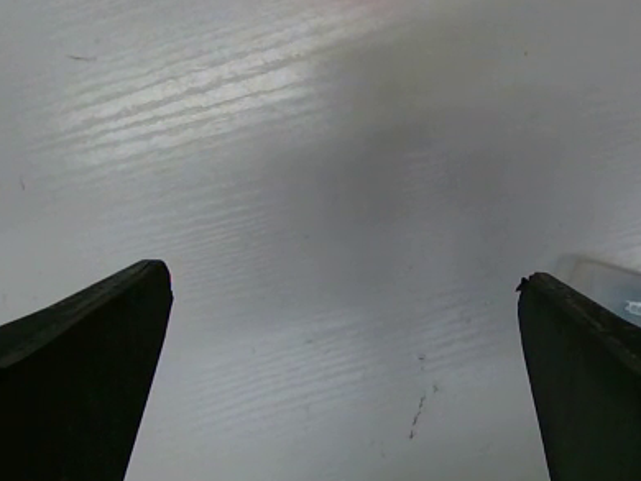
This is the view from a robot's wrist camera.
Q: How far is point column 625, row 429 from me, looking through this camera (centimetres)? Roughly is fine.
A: 9 centimetres
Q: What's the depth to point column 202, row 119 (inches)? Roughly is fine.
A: 10 inches
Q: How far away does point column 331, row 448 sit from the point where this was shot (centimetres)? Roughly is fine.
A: 29 centimetres
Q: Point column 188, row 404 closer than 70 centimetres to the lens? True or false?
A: true
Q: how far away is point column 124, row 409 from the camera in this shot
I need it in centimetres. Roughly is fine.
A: 13 centimetres
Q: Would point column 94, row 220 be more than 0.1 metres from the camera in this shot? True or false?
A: true
